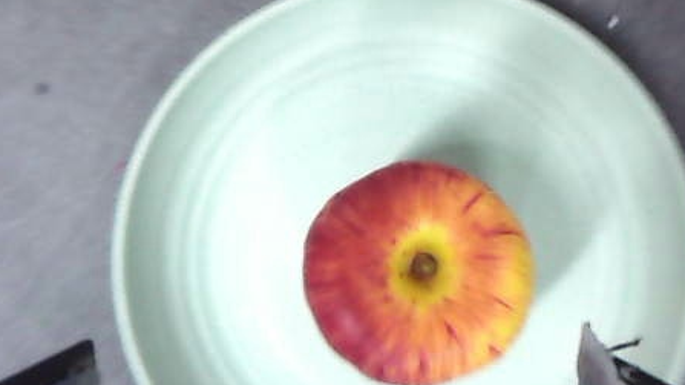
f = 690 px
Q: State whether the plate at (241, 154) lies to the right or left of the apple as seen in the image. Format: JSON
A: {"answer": "left"}
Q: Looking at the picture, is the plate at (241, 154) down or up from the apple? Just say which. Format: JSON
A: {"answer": "up"}
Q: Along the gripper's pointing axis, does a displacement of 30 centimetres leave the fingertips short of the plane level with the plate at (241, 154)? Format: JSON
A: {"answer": false}
